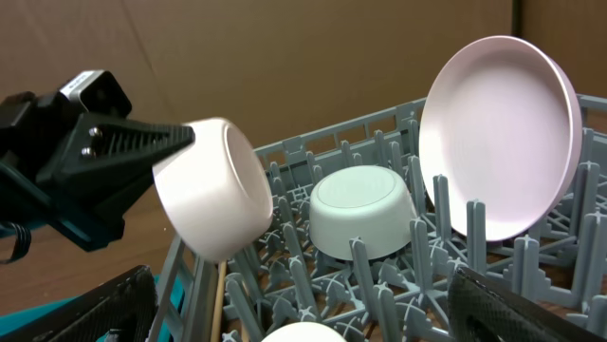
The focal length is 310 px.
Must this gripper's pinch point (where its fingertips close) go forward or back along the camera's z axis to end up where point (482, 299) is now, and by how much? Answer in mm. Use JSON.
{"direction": "back", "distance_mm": 17}

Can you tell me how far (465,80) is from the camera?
1.054 feet

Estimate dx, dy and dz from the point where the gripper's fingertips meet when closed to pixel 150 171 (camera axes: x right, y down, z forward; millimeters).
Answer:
(-98, -34, 105)

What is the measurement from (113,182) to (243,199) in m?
0.081

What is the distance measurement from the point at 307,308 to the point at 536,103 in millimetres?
256

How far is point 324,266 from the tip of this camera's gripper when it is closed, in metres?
0.260

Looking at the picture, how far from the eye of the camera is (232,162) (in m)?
0.202

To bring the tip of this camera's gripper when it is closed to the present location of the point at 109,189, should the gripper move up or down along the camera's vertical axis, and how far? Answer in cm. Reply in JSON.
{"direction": "up", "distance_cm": 2.2}

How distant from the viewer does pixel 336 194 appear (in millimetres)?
309

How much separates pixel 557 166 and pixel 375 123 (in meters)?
0.297

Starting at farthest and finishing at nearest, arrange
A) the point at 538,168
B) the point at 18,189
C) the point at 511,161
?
the point at 511,161 > the point at 538,168 > the point at 18,189

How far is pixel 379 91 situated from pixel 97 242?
1.684 feet

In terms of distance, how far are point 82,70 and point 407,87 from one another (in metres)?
0.576

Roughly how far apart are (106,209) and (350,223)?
189 millimetres

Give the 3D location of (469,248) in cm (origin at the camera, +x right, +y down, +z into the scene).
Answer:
(15.0, 6.9, 27.1)

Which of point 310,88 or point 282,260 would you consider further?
point 310,88

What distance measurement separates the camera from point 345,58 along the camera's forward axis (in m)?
0.552

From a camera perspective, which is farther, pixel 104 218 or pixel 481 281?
pixel 104 218

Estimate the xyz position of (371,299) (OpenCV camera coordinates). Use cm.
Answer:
(6.2, 11.4, 27.0)

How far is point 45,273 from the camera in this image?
511mm

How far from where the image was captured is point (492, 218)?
28.3 centimetres

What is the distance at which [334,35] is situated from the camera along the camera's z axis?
53.5 cm

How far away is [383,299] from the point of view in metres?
0.202

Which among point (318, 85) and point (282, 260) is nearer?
point (282, 260)

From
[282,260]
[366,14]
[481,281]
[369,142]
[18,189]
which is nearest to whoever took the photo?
[481,281]

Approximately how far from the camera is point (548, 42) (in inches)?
20.67

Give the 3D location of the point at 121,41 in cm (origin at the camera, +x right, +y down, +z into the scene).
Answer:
(-29.4, -21.1, 50.2)
